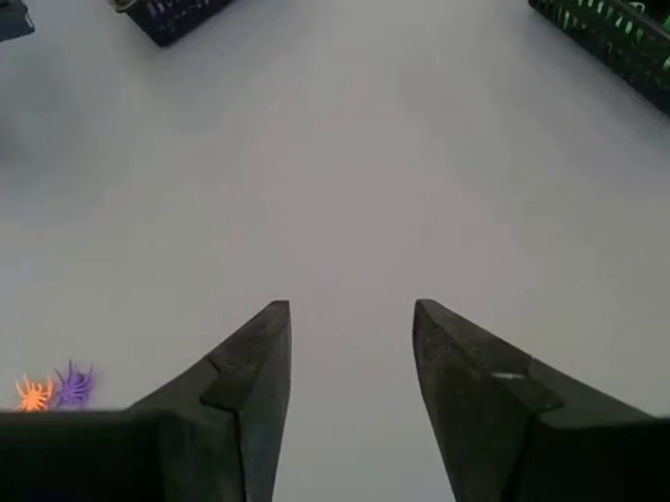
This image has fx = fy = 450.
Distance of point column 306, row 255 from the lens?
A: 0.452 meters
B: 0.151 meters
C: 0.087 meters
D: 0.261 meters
D
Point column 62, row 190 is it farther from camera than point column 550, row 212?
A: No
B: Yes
B
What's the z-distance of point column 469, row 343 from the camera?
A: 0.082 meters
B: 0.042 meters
A
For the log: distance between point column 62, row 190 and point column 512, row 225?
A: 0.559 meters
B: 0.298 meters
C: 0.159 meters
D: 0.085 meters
B
